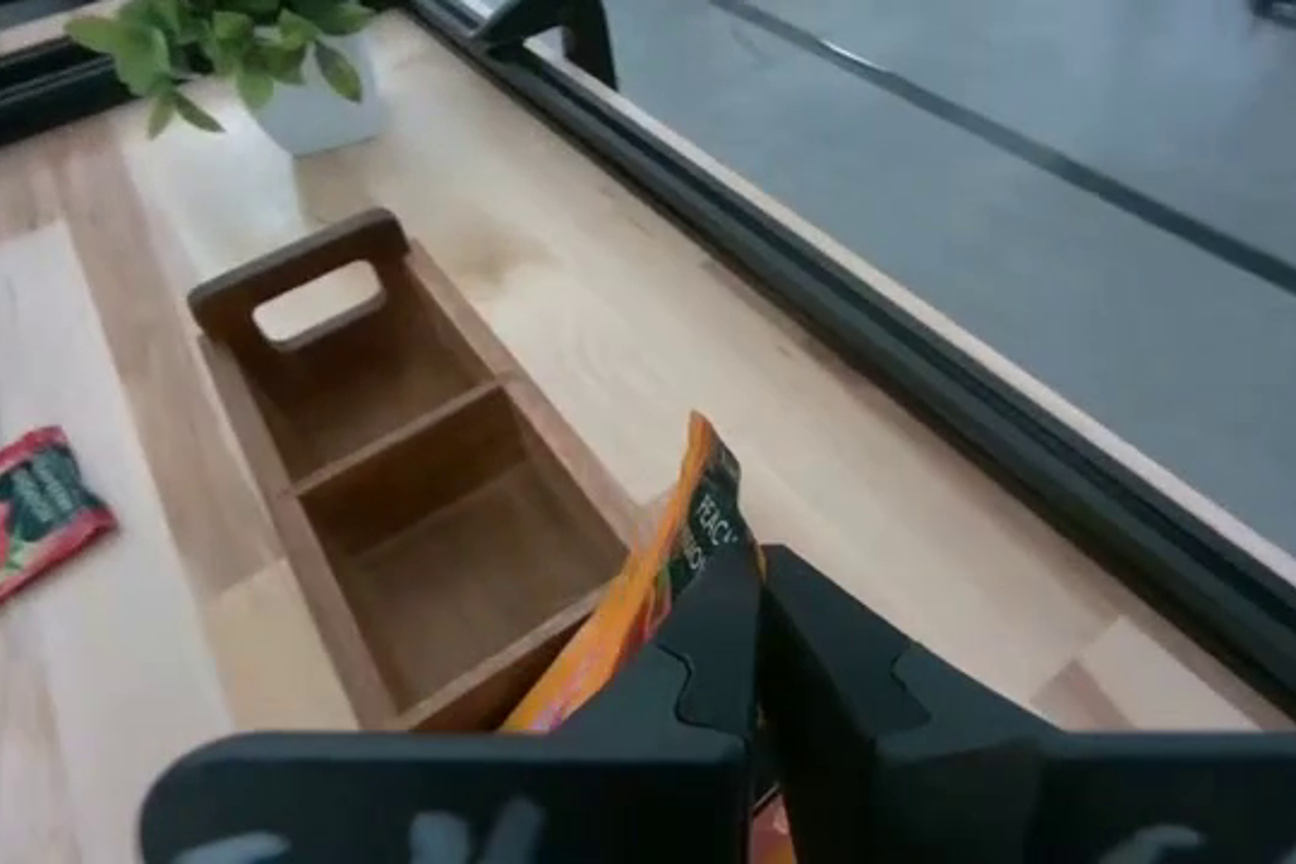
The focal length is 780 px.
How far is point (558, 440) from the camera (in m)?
0.212
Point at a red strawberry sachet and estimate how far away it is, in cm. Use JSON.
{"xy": [13, 517], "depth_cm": 26.4}
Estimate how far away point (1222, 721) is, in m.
0.201
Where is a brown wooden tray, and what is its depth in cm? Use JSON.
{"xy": [450, 507], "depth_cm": 24.7}
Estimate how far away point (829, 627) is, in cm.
7.8
